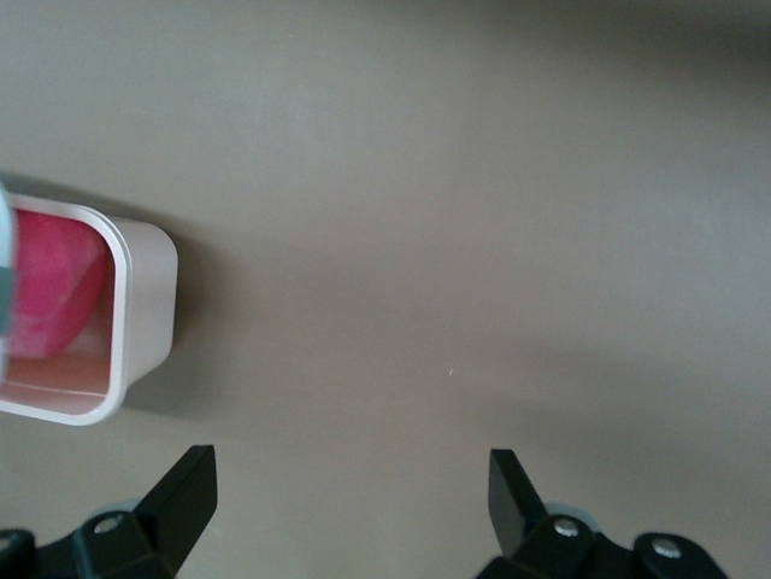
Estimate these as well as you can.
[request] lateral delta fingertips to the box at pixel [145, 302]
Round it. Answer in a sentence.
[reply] The side offset from the fingertips to the box at pixel [145, 302] works out to 10 in to the left.
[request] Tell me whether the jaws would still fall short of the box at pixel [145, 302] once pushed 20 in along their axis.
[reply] no
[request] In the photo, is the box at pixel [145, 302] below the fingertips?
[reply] No.
